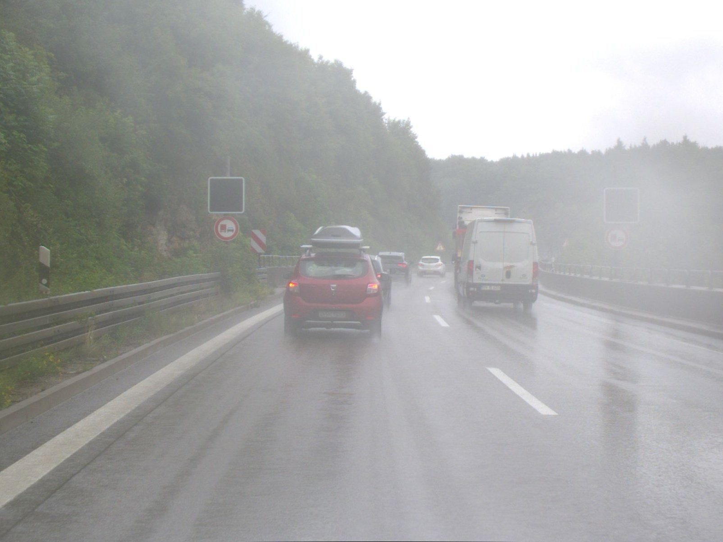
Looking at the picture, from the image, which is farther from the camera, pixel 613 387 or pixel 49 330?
pixel 613 387

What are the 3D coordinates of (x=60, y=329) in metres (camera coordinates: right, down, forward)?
(-3.52, 0.69, 18.14)

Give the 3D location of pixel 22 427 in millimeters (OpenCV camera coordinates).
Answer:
(-2753, 1267, 12613)

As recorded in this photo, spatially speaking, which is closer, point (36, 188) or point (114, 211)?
point (36, 188)

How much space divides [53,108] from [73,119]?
2.77m

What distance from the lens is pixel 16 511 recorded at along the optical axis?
29.0 ft

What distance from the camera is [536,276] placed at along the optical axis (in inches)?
1635

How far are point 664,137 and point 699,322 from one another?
5.74 meters

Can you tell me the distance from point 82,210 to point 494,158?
55.1 feet

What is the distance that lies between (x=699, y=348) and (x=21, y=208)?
25903 mm

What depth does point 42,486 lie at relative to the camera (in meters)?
9.87

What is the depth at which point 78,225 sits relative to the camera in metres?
32.8

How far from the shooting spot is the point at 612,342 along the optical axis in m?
48.0

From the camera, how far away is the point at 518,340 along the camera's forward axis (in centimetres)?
4830

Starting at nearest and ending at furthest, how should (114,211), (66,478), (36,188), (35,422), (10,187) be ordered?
(66,478) < (35,422) < (10,187) < (36,188) < (114,211)

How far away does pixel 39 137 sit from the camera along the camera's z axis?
32.7 m

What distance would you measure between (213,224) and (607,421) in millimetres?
13536

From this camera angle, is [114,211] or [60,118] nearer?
[60,118]

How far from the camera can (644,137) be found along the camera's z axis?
47.6m

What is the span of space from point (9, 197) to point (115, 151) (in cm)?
1168

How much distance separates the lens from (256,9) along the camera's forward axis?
152 feet

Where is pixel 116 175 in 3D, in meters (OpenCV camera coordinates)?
(-5.86, -2.26, 37.13)

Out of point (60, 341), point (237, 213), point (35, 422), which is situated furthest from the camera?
point (237, 213)
